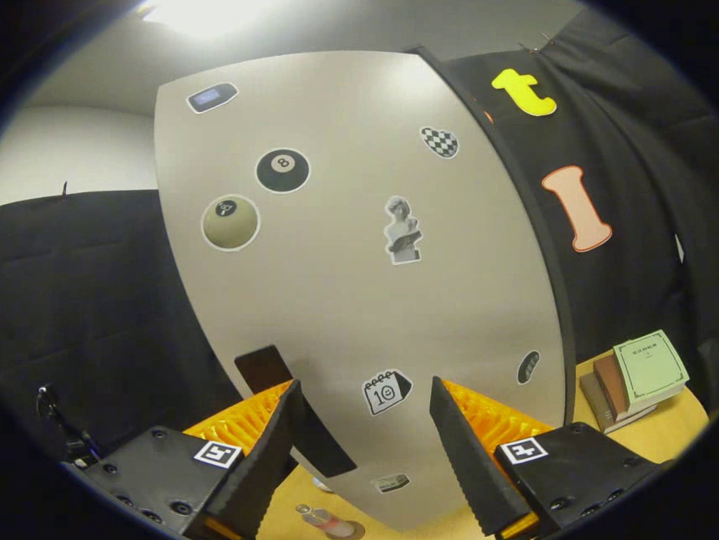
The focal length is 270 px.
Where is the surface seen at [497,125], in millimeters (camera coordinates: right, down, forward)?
(441, -529, 654)

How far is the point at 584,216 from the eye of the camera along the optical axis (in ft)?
1.934

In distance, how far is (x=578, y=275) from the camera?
614 millimetres

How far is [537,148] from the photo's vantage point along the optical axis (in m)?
0.621

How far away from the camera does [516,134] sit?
2.094 ft

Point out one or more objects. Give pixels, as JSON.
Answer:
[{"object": "sticker-covered door", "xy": [346, 300]}, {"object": "bottle", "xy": [327, 521]}, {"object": "dark handle", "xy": [321, 450]}]

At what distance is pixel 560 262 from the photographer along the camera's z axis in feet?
2.081

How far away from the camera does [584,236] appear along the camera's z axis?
596mm

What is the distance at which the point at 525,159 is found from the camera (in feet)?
2.103

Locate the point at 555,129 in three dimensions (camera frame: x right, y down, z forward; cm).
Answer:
(64.9, -53.3, 58.2)

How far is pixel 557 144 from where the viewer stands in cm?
59.0
